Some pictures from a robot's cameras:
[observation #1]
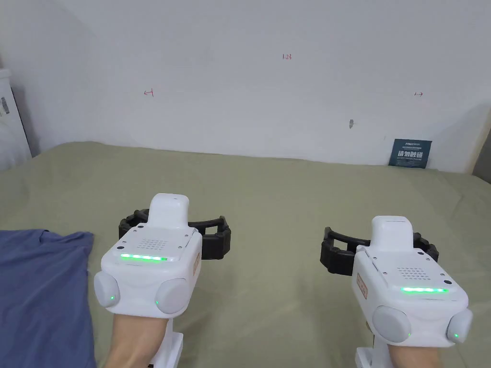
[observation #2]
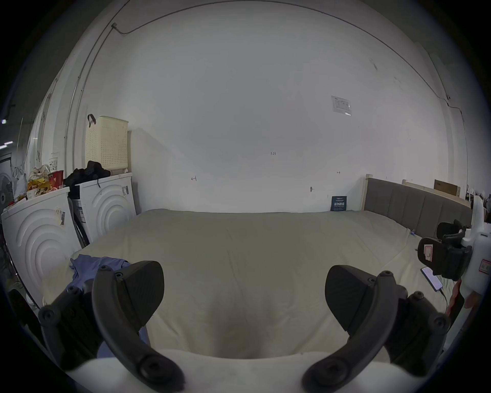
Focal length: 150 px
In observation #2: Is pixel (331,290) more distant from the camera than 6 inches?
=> nope
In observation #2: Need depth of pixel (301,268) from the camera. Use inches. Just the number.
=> 19
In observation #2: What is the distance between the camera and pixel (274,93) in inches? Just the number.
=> 38
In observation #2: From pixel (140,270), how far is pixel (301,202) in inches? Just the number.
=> 48
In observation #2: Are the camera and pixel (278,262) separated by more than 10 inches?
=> yep
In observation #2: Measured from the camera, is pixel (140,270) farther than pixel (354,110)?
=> nope
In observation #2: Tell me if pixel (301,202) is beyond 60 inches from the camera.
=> nope
